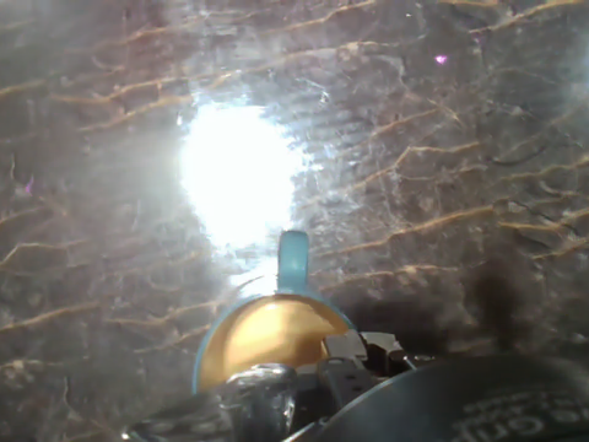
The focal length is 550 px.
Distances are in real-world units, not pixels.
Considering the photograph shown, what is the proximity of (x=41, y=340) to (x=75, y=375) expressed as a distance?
0.03 meters

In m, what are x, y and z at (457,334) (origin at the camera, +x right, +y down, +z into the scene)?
(0.102, 0.072, 0.357)

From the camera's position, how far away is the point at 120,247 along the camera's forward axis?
351 mm

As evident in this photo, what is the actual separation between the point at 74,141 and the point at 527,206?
0.958 ft

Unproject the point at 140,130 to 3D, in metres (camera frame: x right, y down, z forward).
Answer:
(-0.100, -0.058, 0.355)

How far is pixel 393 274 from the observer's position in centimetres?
35.7

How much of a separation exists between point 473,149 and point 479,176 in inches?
0.69

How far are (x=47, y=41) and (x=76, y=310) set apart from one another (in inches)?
6.91

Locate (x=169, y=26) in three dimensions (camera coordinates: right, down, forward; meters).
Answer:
(-0.081, -0.127, 0.360)

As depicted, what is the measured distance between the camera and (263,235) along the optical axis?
35.5 centimetres

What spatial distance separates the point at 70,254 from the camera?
35.0 cm

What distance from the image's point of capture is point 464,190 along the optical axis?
361 mm

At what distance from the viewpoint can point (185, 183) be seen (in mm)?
355

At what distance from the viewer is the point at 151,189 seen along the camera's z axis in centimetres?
35.4

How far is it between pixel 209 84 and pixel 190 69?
1.5 cm

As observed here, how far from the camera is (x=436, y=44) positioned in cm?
36.5

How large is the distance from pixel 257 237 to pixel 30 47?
0.633 ft

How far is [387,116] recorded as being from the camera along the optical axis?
1.185 feet
